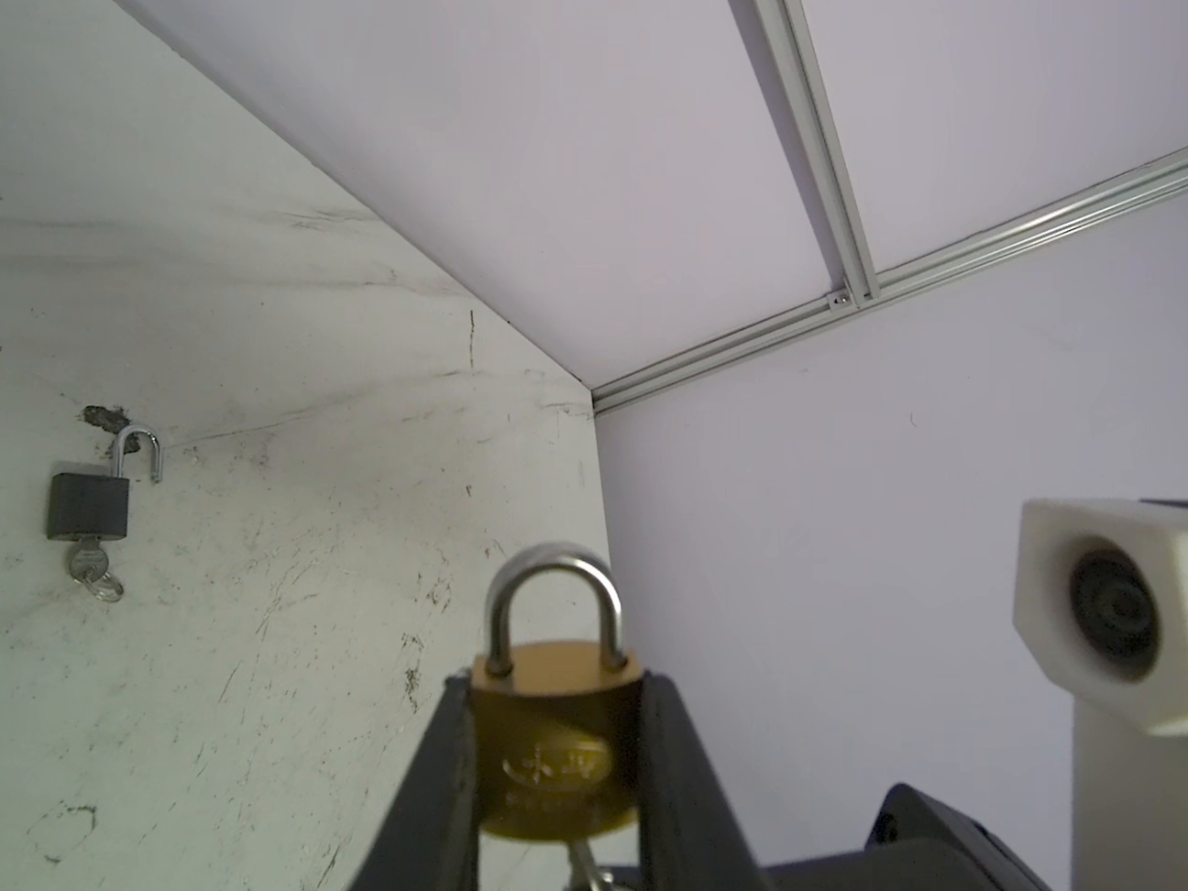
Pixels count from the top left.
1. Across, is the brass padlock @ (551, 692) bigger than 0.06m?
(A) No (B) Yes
A
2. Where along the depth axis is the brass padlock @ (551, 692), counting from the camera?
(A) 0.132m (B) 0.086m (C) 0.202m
B
